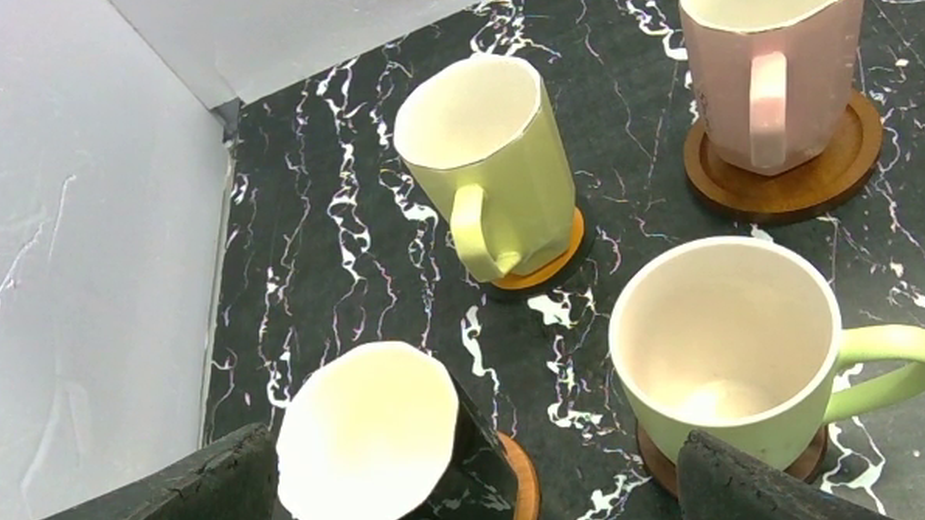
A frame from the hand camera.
[request] If the robot collected items in top-down order as shown in the photo, which of the pink cup at <770, 30> or the yellow-green cup at <450, 134> would be collected earlier?
[reply] The pink cup
[request] To make the yellow-green cup at <450, 134>'s bounding box enclose the pink cup at <770, 30> as well, do you extend it on the right or left side?
[reply] Right
[request] Does nudging the pink cup at <770, 30> toward the right edge of the picture mean closing in on the yellow-green cup at <450, 134> sideways?
[reply] No
